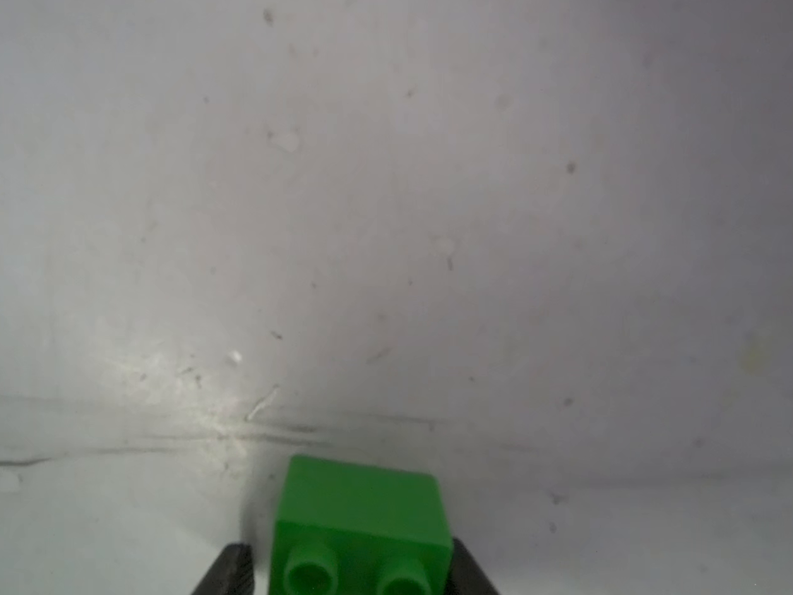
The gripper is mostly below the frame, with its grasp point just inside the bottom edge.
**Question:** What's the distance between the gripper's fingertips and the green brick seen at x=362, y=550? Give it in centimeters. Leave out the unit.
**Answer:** 2.5

